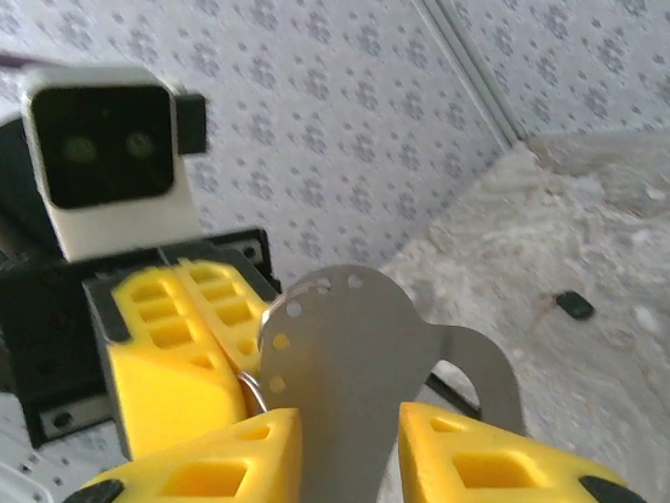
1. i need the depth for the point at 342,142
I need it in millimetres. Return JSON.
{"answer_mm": 793}
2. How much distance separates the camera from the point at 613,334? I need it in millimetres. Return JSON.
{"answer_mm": 398}
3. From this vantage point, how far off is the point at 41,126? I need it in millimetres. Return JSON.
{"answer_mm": 143}
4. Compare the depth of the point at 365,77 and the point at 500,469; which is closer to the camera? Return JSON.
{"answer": "point at 500,469"}
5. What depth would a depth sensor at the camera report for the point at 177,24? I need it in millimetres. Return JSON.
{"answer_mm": 689}
